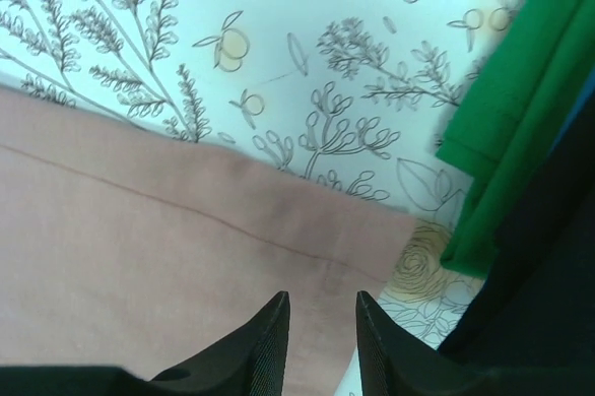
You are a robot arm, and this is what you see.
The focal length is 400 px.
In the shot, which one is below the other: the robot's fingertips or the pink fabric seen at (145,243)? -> the robot's fingertips
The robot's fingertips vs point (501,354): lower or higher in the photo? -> higher
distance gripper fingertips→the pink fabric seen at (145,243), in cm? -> 7.7
